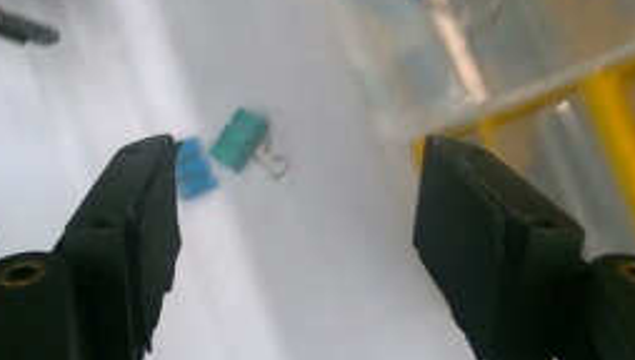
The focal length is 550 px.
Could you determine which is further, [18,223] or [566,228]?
[18,223]

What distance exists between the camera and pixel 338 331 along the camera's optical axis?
414 millimetres

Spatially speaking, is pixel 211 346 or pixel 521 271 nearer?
pixel 521 271

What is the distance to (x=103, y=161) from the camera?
39.6cm

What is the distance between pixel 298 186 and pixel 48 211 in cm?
18.9

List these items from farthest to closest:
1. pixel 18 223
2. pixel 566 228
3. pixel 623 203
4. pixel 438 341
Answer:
pixel 438 341 > pixel 18 223 > pixel 623 203 > pixel 566 228

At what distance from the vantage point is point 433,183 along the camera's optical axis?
10.2 centimetres

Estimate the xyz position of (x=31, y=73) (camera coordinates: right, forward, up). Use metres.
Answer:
(-0.219, 0.391, 0.081)

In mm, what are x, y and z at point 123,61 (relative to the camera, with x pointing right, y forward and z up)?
(-149, 402, 91)

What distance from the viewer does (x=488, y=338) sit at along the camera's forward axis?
0.275 feet

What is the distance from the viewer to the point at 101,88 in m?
0.398

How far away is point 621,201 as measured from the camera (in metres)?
0.218

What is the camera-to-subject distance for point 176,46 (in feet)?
1.341

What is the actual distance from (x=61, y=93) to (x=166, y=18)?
0.326ft

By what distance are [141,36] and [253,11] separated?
0.294 ft

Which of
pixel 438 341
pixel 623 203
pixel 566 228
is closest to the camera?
pixel 566 228

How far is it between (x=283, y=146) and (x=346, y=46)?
0.093 metres

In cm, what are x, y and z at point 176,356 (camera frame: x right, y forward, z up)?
(-10.5, 39.6, -13.1)

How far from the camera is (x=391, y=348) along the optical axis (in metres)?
0.418

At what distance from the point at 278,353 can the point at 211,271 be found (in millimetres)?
79

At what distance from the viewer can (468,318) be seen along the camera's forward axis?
0.089 metres

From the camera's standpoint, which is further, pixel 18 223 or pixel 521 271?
pixel 18 223
